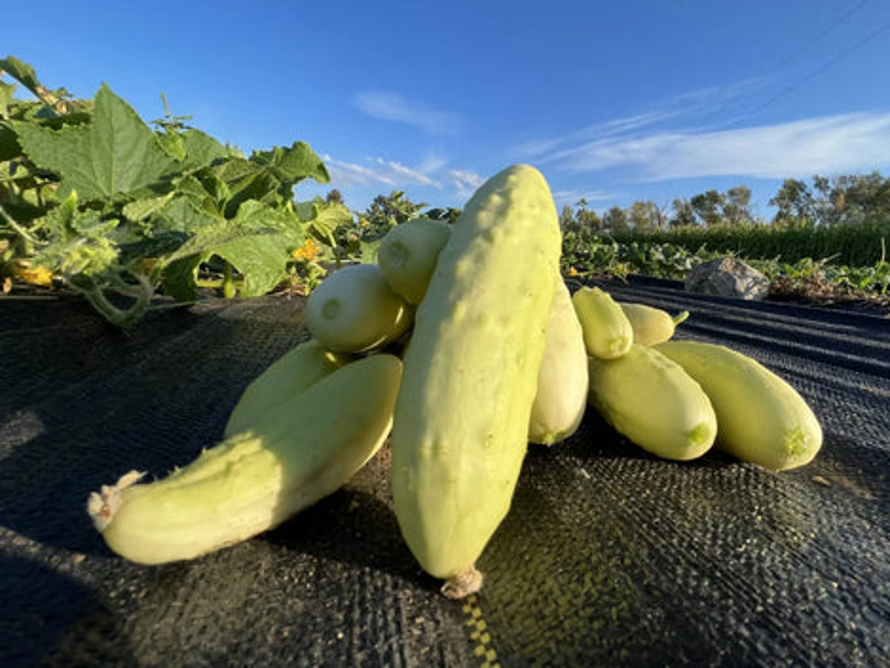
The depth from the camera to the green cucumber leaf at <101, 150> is 458 mm.
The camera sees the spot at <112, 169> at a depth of 469 mm.
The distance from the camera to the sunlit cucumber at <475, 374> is 251 mm.
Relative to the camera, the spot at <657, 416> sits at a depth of 348 mm.
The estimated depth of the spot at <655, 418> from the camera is 349 mm.
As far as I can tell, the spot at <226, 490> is 248 mm from the camera.
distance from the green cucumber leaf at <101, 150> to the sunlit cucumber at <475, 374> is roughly 393 mm
